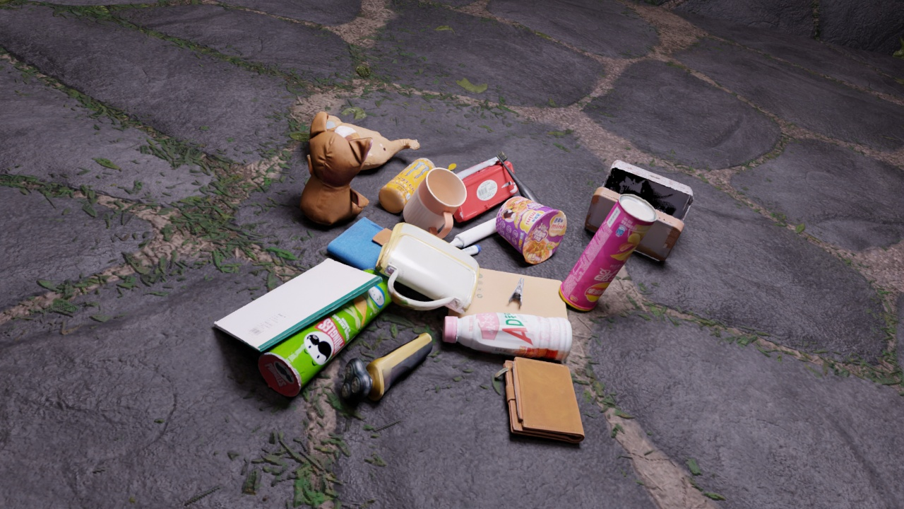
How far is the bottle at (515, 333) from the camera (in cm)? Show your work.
Edge pixels: (442, 328), (572, 341)
Real size across the line of sight ~ 20.4 cm
Size in the image = sqrt((572 - 442)**2 + (341 - 328)**2) = 131 px
Focal length ~ 650 px
Depth = focal length * real size / size in the image = 650 * 20.4 / 131 = 101.2 cm
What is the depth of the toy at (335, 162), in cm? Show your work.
Edge pixels: (326, 113), (312, 221)
Real size across the line of sight ~ 19.5 cm
Size in the image = sqrt((326 - 312)**2 + (221 - 113)**2) = 109 px
Depth = focal length * real size / size in the image = 650 * 19.5 / 109 = 116.3 cm
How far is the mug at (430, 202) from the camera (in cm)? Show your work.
Edge pixels: (450, 170), (422, 229)
Real size across the line of sight ~ 11.9 cm
Size in the image = sqrt((450 - 422)**2 + (229 - 170)**2) = 65 px
Depth = focal length * real size / size in the image = 650 * 11.9 / 65 = 119.0 cm
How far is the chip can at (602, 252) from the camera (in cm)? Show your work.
Edge pixels: (644, 199), (568, 305)
Real size across the line of sight ~ 22.0 cm
Size in the image = sqrt((644 - 568)**2 + (305 - 199)**2) = 130 px
Depth = focal length * real size / size in the image = 650 * 22.0 / 130 = 110.0 cm
